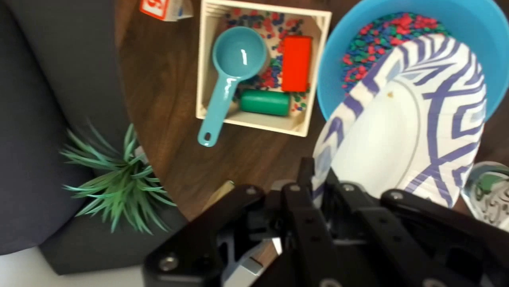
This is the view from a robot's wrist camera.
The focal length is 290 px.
- A horizontal line sweeps up the photo from the bottom edge. Which of the red block located at (297,43) or the green cylinder located at (262,102) does it touch first?
- The green cylinder.
- To look directly at the blue bowl located at (472,18), should a person sharing the camera's viewpoint turn left or right?
- Right.
